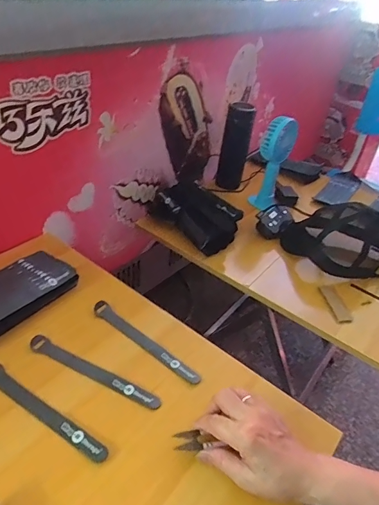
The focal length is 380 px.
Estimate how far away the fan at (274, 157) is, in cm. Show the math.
Endpoints: (287, 116), (256, 209)
Real span ~ 22.9 cm
Apparent span = sqrt((287 - 256)**2 + (209 - 116)**2) = 98 px
Distance = focal length * real span / apparent span = 380 * 22.9 / 98 = 88.8 cm
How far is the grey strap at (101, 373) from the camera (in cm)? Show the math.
Endpoints: (31, 339), (161, 405)
Real span ~ 19.1 cm
Apparent span = sqrt((161 - 31)**2 + (405 - 339)**2) = 146 px
Distance = focal length * real span / apparent span = 380 * 19.1 / 146 = 49.7 cm
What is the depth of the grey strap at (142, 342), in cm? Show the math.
Endpoints: (95, 304), (198, 384)
Real span ~ 18.9 cm
Apparent span = sqrt((198 - 95)**2 + (384 - 304)**2) = 130 px
Distance = focal length * real span / apparent span = 380 * 18.9 / 130 = 55.2 cm
